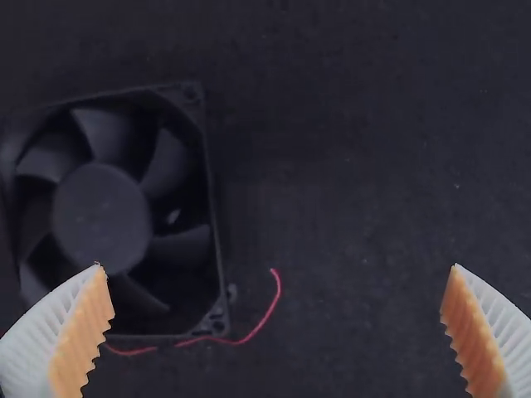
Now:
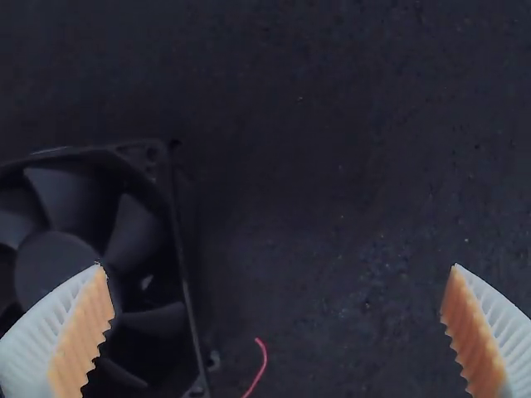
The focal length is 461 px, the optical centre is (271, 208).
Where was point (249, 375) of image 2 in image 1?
[263, 309]
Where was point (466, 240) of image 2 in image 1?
[457, 186]
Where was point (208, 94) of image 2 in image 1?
[234, 54]
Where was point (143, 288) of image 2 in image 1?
[173, 216]
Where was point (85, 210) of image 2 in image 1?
[125, 145]
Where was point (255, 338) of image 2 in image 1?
[270, 269]
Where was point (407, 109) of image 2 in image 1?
[403, 69]
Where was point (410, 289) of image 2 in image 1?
[409, 229]
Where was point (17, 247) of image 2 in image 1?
[58, 181]
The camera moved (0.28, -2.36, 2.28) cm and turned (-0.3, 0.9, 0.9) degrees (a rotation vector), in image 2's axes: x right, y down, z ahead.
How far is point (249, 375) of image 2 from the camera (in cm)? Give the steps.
Match in image 1: (263, 309)
Lens distortion: too large to triangulate
Depth ≈ 17.0 cm
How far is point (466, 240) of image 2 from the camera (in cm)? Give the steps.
Match in image 1: (457, 186)
Lens distortion: too large to triangulate
Depth ≈ 15.7 cm
